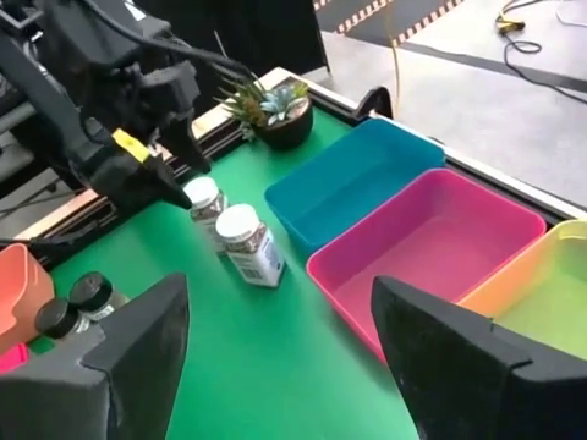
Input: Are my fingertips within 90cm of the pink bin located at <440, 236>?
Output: Yes
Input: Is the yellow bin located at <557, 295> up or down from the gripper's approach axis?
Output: down
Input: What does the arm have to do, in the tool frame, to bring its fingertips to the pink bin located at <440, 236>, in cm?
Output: 20.5 to the right, 11.3 down, 31.2 forward
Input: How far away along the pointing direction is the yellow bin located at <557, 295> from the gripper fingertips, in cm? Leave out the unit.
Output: 21.5
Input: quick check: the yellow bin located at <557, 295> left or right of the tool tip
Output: right
